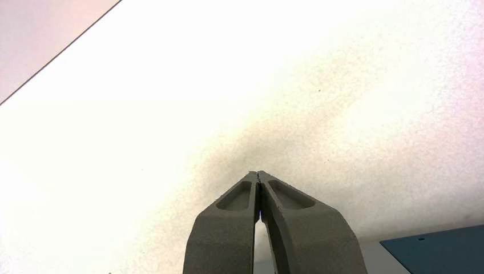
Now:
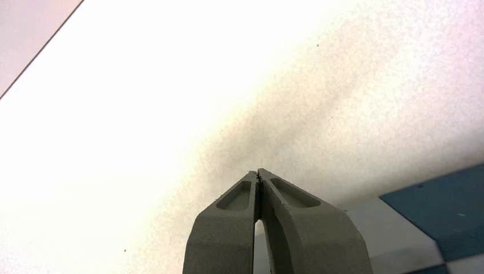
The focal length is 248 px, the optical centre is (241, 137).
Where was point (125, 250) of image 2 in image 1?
[115, 262]
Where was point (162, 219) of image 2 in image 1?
[156, 231]
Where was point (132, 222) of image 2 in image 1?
[124, 233]
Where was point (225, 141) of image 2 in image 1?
[224, 155]
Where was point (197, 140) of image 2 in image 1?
[196, 152]
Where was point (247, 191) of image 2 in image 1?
on the gripper
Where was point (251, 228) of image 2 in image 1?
on the gripper
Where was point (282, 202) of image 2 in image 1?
on the gripper
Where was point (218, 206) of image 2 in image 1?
on the gripper
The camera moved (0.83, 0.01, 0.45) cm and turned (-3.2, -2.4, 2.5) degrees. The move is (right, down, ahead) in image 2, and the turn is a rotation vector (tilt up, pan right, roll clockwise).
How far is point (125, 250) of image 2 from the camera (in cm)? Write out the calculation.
Match in image 1: (115, 262)
Lens distortion: small
With the camera's turn undone = (115, 262) rotated by (3.2, 2.4, -2.5) degrees = (136, 248)
Parallax in x = 136 - 125 = 11 px
Pixels from centre = 136 - 241 = -105 px
Depth = (focal length × move right - pixels from centre × move ahead) / parallax = (248 × 0.83 - (-105) × 0.45) / 11 = (205.84 - (-47.25)) / 11 = 253.09 / 11 = 23.0 cm
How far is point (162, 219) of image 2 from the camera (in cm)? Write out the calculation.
Match in image 1: (156, 231)
Lens distortion: small
With the camera's turn undone = (156, 231) rotated by (3.2, 2.4, -2.5) degrees = (173, 218)
Parallax in x = 173 - 162 = 11 px
Pixels from centre = 173 - 241 = -68 px
Depth = (focal length × move right - pixels from centre × move ahead) / parallax = (248 × 0.83 - (-68) × 0.45) / 11 = (205.84 - (-30.6)) / 11 = 236.44 / 11 = 21.5 cm
